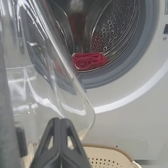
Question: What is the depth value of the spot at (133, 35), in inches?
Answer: ~19.9 inches.

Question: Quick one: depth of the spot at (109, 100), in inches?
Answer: ~21.5 inches.

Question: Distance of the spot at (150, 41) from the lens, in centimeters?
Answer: ~47.8 centimeters.

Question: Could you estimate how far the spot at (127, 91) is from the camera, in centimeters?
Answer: ~53.7 centimeters.

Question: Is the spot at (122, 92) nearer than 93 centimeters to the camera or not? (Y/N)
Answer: Y.

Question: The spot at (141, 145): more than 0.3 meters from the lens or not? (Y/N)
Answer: Y.

